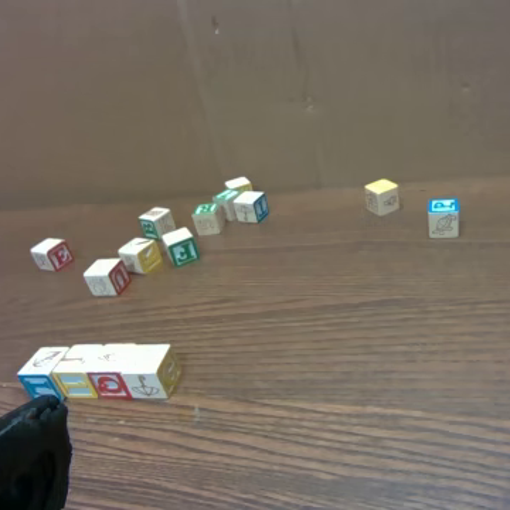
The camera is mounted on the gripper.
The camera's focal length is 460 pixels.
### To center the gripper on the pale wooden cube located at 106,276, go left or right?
It's left for the pale wooden cube located at 106,276.

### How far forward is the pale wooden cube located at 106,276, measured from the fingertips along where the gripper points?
Approx. 13.7 inches.

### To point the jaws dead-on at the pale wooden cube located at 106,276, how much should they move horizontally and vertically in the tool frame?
The sideways and vertical offset from the gripper's axis to the pale wooden cube located at 106,276 is 8.3 inches left and 5.8 inches down.

